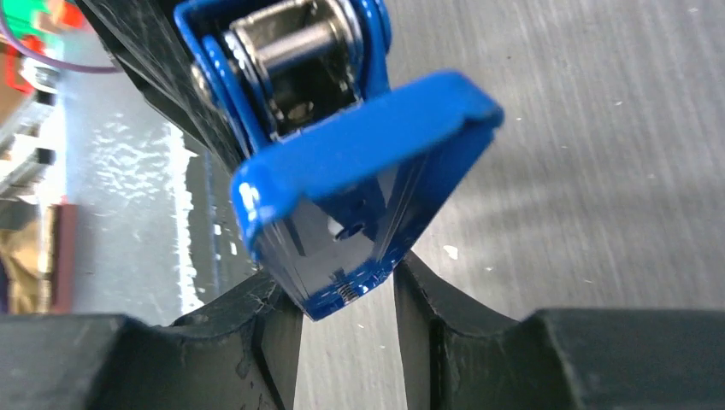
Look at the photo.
Current distance from fingertips to the exposed magazine located at x=295, y=51 in m? -> That's about 0.097 m.
